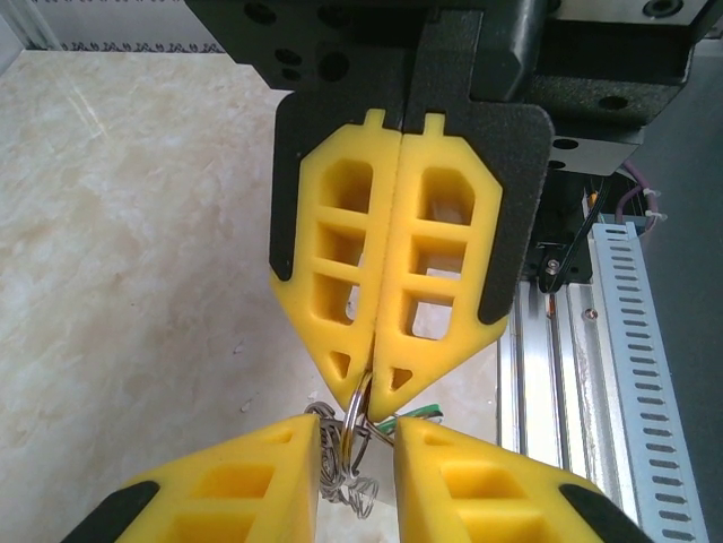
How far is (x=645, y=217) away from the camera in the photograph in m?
0.42

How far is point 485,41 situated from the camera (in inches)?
2.99

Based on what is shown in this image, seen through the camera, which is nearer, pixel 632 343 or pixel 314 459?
pixel 314 459

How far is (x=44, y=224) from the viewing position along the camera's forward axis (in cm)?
47.9

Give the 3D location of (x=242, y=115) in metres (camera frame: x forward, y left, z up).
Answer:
(0.553, 0.139, 0.199)

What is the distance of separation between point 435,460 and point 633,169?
1.590 feet

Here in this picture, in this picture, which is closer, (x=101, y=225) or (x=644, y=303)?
(x=644, y=303)

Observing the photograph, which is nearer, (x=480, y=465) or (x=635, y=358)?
(x=480, y=465)

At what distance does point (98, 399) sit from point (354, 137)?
375mm

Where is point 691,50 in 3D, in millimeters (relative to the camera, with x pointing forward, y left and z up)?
(90, -69, 46)

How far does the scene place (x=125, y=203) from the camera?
487 millimetres

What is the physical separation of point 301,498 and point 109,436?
0.35m

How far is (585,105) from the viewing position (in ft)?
0.34

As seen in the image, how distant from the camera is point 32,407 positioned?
36.7cm

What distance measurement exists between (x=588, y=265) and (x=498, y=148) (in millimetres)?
363

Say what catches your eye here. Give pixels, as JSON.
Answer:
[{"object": "slotted grey cable duct", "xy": [633, 339]}, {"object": "green key", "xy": [426, 411]}]

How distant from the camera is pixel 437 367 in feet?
0.30

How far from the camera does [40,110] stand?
1.955 feet
